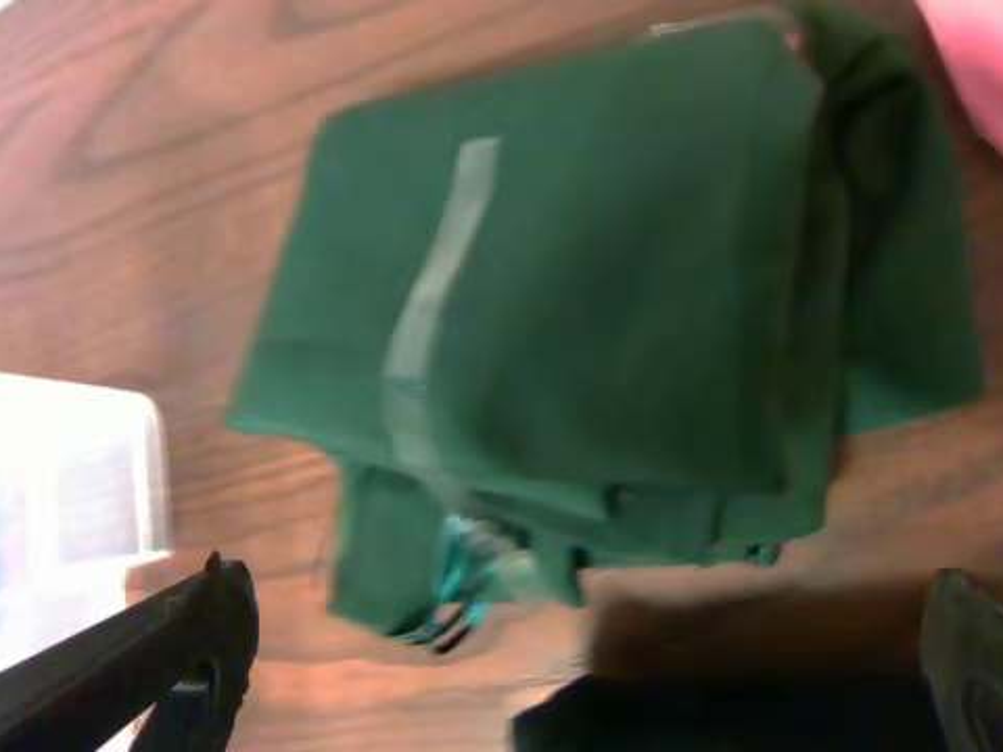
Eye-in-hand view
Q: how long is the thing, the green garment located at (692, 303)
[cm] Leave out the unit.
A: 18.4
